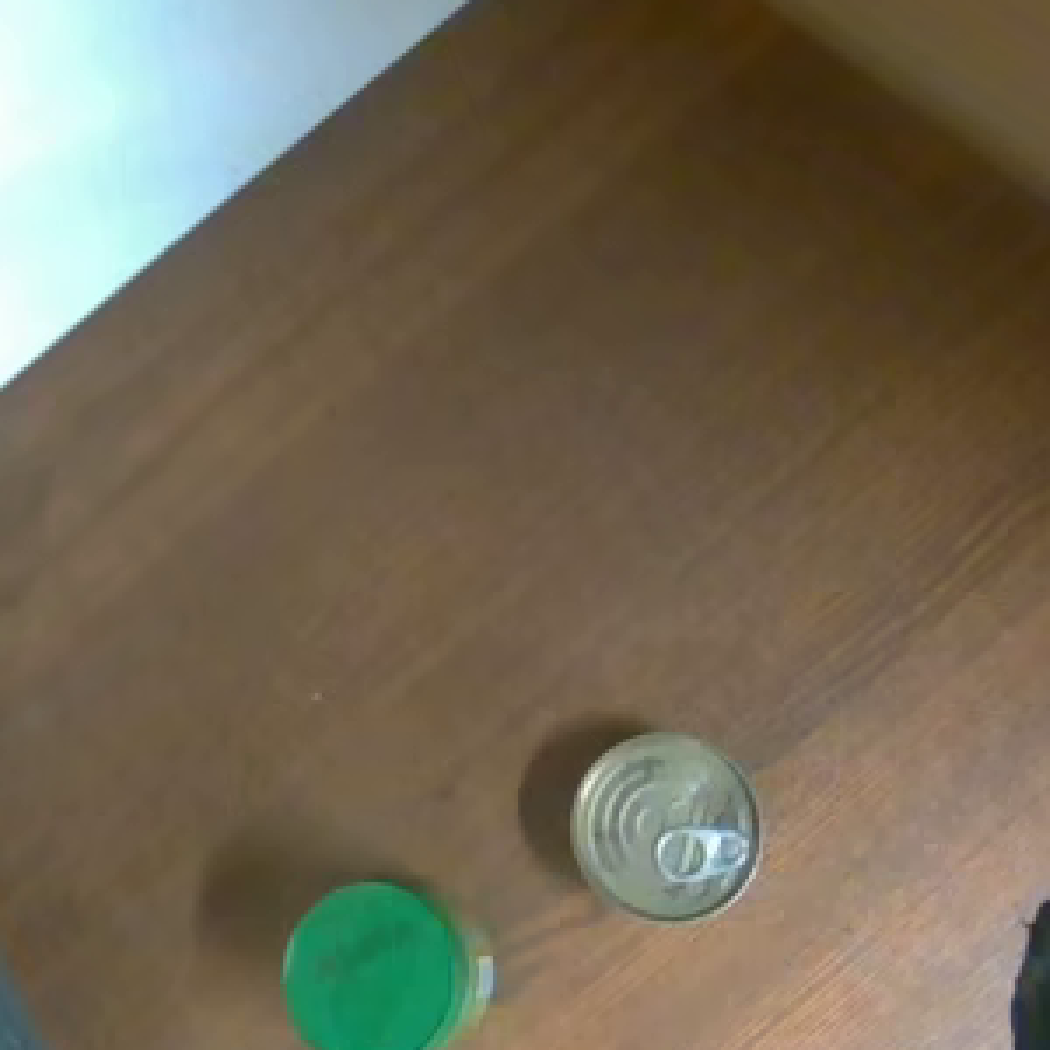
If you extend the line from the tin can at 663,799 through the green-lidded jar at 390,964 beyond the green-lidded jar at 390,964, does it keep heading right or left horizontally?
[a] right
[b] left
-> [b]
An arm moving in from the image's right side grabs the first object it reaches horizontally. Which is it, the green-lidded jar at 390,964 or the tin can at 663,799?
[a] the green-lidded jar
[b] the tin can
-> [b]
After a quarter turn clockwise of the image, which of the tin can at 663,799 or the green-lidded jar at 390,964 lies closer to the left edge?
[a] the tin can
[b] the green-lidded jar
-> [b]
